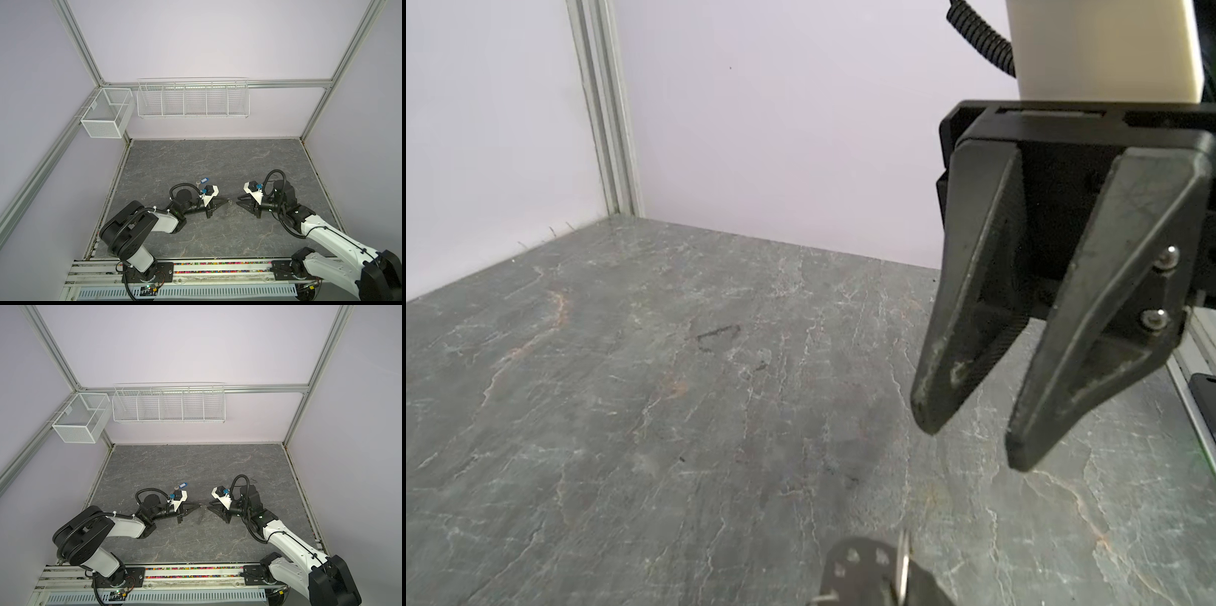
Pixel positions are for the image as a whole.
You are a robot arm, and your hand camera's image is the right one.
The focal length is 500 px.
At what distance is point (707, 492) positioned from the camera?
0.317m

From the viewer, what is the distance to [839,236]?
2.274 feet

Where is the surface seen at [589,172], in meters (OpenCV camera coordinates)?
(-0.301, -0.171, 0.768)

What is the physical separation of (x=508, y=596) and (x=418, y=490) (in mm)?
107

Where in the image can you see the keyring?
[903,575]

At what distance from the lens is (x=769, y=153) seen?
2.276ft

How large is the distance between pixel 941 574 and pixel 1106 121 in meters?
0.227

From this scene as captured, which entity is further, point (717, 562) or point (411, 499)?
point (411, 499)

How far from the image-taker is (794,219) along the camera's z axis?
2.339ft

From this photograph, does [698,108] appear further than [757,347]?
Yes

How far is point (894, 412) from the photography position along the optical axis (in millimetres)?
376

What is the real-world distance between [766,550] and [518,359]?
282 mm

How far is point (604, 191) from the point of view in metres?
0.793

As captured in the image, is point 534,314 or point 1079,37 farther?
point 534,314

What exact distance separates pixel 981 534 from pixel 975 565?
2.1cm

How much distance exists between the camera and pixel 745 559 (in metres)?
0.275

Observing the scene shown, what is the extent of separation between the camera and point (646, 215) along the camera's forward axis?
813 mm

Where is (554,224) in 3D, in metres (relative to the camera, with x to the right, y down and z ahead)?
(-0.327, -0.095, 0.718)
